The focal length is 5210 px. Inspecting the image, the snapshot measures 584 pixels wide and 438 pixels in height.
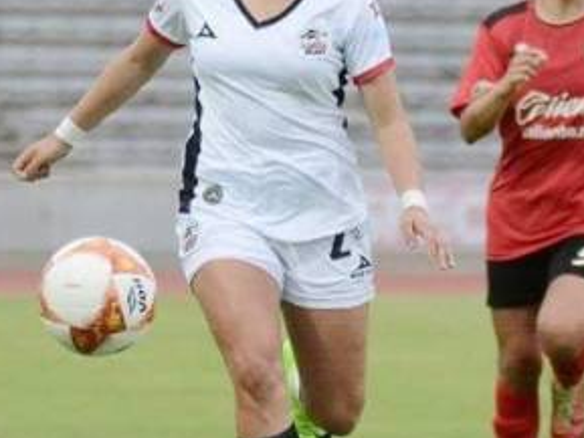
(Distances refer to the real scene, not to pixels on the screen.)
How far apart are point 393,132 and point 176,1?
81cm

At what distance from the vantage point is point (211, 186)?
52.8 feet

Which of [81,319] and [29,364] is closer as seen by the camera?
[81,319]

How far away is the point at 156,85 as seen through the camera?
2684 inches

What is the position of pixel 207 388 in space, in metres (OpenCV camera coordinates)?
(-0.55, 1.10, 33.89)

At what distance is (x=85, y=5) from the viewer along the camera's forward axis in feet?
225

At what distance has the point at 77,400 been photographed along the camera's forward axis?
32.0 meters

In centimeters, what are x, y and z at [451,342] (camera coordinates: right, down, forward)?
(127, 98, 4142)

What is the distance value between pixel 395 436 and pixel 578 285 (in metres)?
7.76

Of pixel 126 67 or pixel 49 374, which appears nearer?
pixel 126 67

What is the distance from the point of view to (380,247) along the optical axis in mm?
60866

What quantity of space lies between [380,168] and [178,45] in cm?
4805

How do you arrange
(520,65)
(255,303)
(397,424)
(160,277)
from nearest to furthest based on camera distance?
(255,303) → (520,65) → (397,424) → (160,277)

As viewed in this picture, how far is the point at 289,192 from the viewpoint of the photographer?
16.0m

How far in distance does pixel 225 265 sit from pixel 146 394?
17.3m

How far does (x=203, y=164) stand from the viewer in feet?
53.0

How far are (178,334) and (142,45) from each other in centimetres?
2609

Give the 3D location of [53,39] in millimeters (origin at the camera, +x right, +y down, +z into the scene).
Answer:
(-3120, -2354, 68259)

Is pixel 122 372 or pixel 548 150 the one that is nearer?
pixel 548 150

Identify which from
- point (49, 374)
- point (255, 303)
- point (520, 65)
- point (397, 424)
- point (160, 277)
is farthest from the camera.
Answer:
point (160, 277)

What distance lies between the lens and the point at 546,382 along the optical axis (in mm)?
33568

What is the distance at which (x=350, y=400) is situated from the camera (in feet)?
55.0

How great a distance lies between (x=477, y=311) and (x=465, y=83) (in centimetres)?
2687
